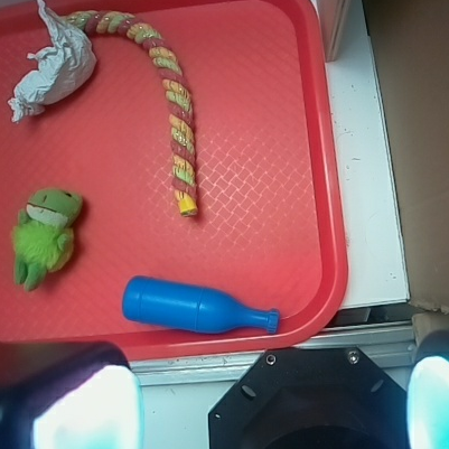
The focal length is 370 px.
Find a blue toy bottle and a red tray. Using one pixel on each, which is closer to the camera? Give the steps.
Blue toy bottle: at (196, 308), depth: about 26.0 cm
Red tray: at (270, 92), depth: about 29.6 cm
Compare the depths: 26.0 < 29.6
Closer to the camera: blue toy bottle
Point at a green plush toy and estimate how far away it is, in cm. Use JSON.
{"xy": [46, 236], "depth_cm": 26.0}
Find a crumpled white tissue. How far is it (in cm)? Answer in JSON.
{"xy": [54, 69], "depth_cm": 26.9}
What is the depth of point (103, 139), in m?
0.296
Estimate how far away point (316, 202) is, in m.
0.288
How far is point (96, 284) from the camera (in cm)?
28.6
